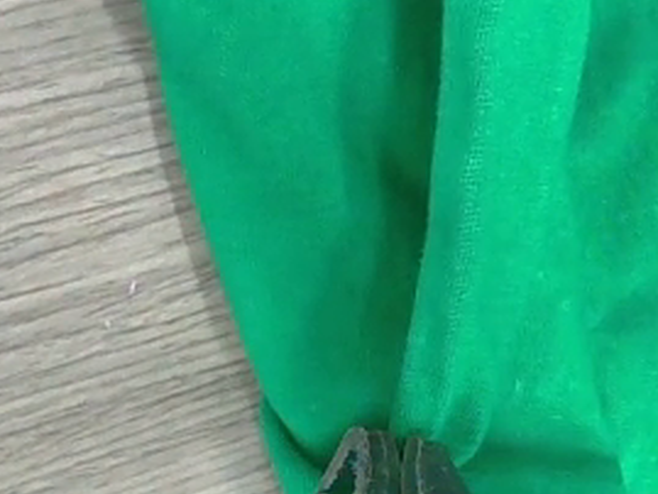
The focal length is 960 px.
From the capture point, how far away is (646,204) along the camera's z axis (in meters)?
0.191

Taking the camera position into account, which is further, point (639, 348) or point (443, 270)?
point (639, 348)

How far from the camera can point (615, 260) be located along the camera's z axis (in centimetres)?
19.3

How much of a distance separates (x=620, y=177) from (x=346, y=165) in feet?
0.186

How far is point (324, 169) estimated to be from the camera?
0.570 feet

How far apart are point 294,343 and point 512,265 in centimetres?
4.3

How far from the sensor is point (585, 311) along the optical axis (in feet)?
0.632

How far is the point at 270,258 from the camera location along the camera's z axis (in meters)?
0.175

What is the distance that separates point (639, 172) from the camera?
19.0 cm

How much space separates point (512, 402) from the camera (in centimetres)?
18.7

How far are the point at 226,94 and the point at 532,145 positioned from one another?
5.5cm

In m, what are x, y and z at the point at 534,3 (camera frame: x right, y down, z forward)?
(0.037, -0.043, 0.173)

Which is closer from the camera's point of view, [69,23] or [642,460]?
[69,23]

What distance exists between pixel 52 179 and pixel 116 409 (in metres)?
0.044

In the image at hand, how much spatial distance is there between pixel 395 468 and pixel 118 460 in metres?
0.077

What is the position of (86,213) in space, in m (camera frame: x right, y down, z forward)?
(-0.042, -0.005, 0.176)

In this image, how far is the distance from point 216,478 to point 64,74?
0.080 metres

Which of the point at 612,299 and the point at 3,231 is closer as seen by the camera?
the point at 3,231

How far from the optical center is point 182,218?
180mm

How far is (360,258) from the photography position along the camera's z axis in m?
0.178

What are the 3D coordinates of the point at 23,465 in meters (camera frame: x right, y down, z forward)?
(-0.056, 0.041, 0.180)
